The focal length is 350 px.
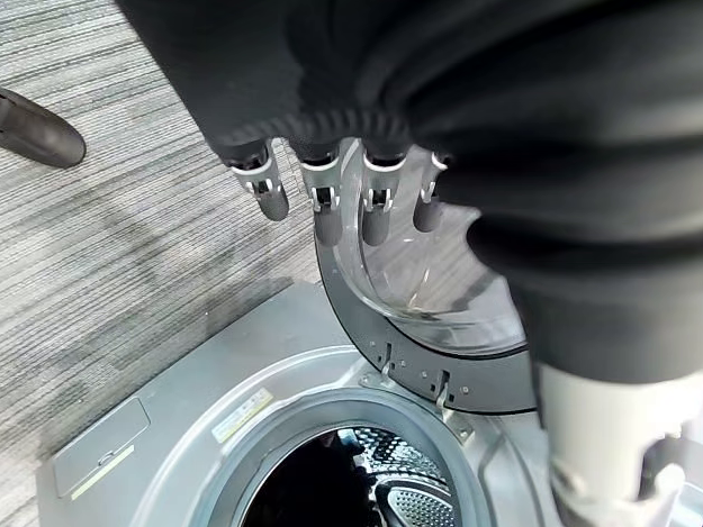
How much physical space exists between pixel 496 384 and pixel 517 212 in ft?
1.079

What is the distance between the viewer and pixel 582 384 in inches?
2.58

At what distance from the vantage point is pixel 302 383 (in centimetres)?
47.5

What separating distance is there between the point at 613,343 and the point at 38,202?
589mm

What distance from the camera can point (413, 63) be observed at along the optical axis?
0.060m

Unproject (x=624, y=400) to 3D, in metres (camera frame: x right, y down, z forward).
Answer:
(0.050, 0.025, 0.062)

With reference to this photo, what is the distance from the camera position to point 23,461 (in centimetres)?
49.0

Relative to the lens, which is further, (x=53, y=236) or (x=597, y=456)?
(x=53, y=236)

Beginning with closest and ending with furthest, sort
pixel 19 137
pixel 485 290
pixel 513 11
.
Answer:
pixel 513 11 → pixel 485 290 → pixel 19 137

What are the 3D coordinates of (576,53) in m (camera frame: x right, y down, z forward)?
(0.029, -0.027, 0.046)

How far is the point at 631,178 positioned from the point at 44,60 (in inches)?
23.03

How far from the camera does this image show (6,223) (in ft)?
1.416

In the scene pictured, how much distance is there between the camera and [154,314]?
560 millimetres

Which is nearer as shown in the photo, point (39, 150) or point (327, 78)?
point (327, 78)

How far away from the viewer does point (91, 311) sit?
1.661 ft

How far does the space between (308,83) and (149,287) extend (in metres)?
0.567

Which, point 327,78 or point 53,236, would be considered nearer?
point 327,78

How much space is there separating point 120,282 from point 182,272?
8.5 centimetres

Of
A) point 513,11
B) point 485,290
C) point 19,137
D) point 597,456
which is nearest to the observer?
point 513,11

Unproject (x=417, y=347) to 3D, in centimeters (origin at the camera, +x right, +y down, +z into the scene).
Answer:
(7.7, 9.8, 39.9)

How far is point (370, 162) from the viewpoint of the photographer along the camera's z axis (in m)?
0.142

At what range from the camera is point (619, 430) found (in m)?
0.066

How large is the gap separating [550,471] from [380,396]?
0.374 m
